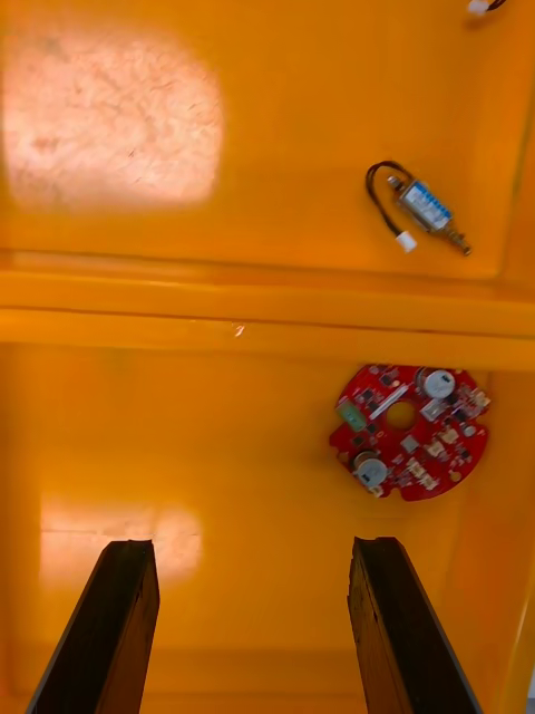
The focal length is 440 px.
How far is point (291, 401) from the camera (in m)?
0.26
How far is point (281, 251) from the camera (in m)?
0.24
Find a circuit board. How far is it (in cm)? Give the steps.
Location: (445, 437)
Opposite edges: (340, 427), (486, 440)
Size in the image = √((486 − 340)² + (440 − 427)²) = 147 px
True size ≈ 8.7 cm
Depth = focal length × true size ÷ size in the image = 440 × 8.7 ÷ 147 = 26.0 cm
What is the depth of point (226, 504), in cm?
27.8
